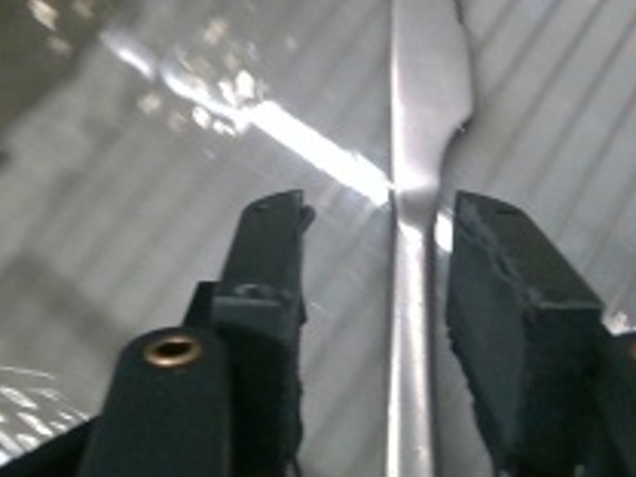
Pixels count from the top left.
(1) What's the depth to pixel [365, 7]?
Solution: 0.180 meters
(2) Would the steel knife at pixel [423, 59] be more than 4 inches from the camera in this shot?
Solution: yes
